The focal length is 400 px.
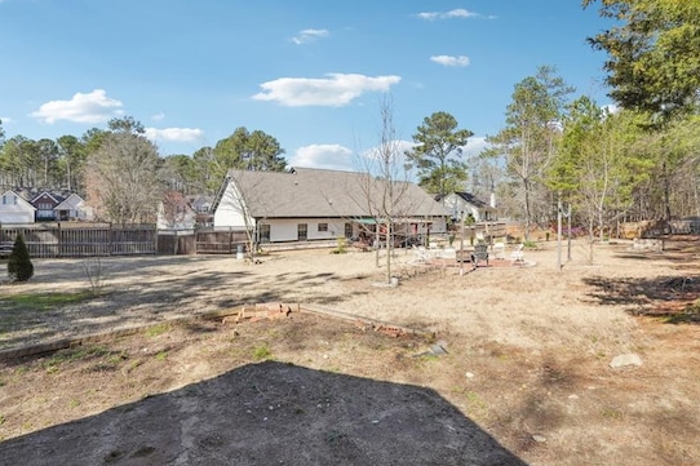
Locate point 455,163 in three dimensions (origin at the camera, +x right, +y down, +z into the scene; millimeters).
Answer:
(15923, -10574, 59270)

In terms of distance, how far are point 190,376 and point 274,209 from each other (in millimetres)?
24905

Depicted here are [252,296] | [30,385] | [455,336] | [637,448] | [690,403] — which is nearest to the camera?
[637,448]

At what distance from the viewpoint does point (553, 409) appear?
503cm

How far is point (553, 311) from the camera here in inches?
388

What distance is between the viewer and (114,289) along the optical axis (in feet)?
45.4

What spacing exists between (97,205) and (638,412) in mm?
49440

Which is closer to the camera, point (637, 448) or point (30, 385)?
point (637, 448)

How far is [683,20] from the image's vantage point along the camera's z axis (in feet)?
20.4

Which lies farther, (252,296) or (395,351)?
(252,296)

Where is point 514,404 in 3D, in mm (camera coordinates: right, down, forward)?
(2153, 2234, 5233)

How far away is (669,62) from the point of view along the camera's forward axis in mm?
6759

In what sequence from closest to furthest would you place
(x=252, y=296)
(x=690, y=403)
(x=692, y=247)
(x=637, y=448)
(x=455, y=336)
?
(x=637, y=448) < (x=690, y=403) < (x=455, y=336) < (x=252, y=296) < (x=692, y=247)

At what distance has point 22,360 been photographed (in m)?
7.00

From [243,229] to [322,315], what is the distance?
2200cm

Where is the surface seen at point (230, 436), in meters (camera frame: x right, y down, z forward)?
(-1.31, 2.24, 4.52)

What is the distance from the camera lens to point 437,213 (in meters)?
41.3

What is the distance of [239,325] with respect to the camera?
8.92 metres

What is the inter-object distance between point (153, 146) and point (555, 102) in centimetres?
4067

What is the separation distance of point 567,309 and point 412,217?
67.3 feet

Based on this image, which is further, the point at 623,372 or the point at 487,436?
the point at 623,372

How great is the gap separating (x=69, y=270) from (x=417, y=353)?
18.4 m

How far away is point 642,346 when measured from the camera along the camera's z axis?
7.21 meters
